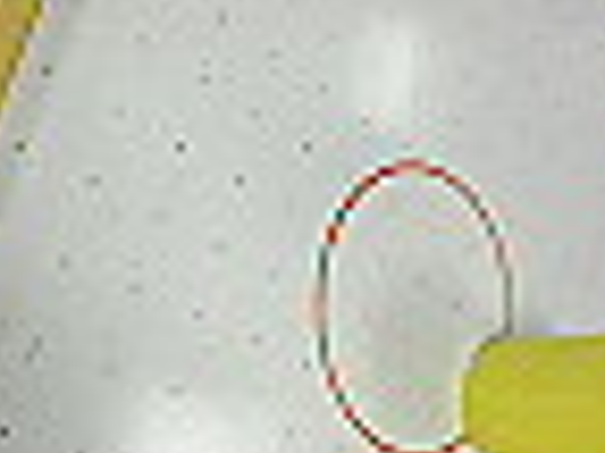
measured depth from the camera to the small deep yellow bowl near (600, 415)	11.5 inches
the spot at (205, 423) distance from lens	9.9 inches
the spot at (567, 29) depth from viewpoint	17.3 inches
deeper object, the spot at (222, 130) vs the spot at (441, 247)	The spot at (441, 247)
